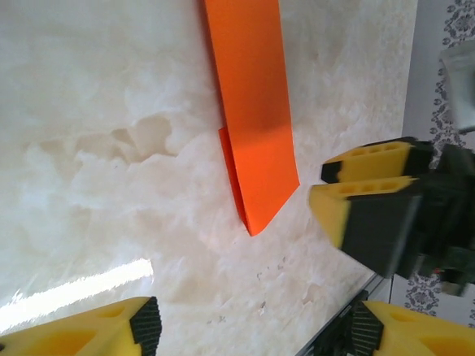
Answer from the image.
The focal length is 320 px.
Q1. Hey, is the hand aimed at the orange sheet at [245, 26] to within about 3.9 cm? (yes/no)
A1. no

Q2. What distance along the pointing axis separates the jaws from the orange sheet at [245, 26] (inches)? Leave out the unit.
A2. 8.0

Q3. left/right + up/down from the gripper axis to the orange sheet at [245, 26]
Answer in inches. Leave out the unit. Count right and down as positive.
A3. [-0.4, -3.3]

